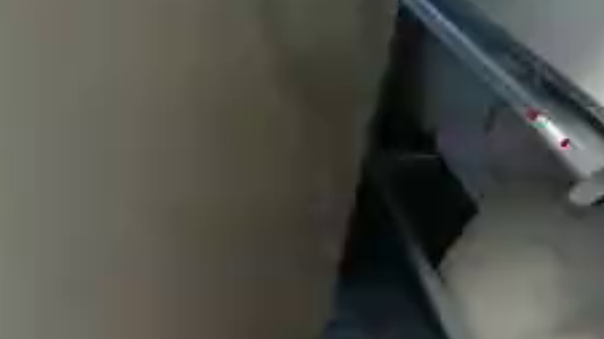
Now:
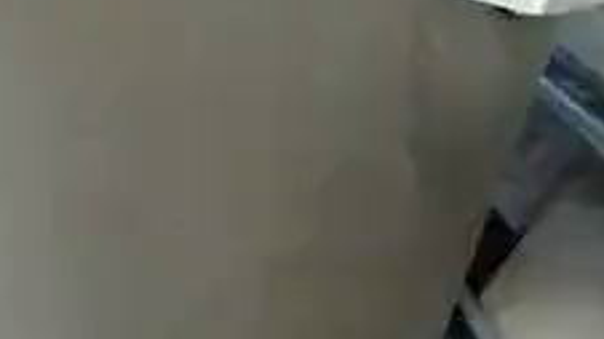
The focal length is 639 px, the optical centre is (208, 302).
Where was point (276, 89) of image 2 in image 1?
[145, 5]
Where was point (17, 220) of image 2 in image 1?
out of view
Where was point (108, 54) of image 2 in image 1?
out of view
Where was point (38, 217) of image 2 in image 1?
out of view
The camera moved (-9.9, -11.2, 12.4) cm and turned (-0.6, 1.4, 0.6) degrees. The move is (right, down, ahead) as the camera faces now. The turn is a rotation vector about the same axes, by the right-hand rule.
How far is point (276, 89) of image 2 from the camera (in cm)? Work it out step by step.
Same point in image 1: (145, 5)
Lens distortion: small
Corrected for the turn = (145, 5) rotated by (0.6, -1.4, -0.6) degrees = (126, -3)
Parallax in x = 126 - 276 = -150 px
Pixels from centre = 126 - 208 = -82 px
Depth = (focal length * move right - pixels from centre * move ahead) / parallax = (639 * (-9.9) - (-82) * 12.4) / (-150) = (-6326.1 - (-1016.8)) / (-150) = -5309.3 / (-150) = 35.4 cm
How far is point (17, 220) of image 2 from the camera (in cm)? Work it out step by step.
Same point in image 1: out of view, so can't triangulate
Estimated depth ~ 30.6 cm
